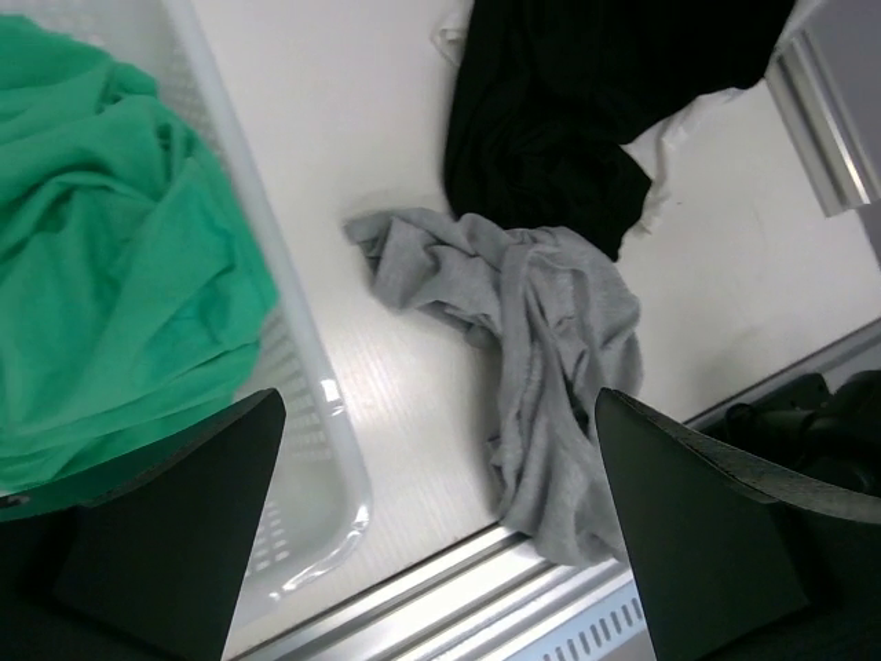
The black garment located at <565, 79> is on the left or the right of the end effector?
Right for the black garment located at <565, 79>.

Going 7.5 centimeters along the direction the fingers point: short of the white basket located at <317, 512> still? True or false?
False

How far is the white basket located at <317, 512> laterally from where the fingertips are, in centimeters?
Approximately 6.9 centimeters to the left.

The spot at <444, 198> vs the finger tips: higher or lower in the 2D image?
In the 2D image, the spot at <444, 198> appears higher than the finger tips.

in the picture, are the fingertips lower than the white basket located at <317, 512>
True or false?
False.

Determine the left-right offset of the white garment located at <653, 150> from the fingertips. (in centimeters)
Estimate: 19.6 centimeters to the right.

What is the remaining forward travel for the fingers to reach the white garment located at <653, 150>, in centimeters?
Roughly 37.0 centimeters.

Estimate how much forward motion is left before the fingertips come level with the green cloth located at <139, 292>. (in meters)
Still 0.087 meters.

